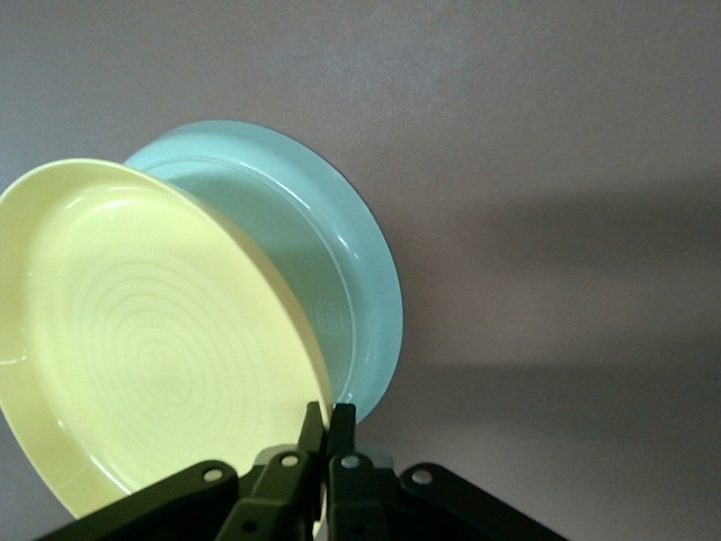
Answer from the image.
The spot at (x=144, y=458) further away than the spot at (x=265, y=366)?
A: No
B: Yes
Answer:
B
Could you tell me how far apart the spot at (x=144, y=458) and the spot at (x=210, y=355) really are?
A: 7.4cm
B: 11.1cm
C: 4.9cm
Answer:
A
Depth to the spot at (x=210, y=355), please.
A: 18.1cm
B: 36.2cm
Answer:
A
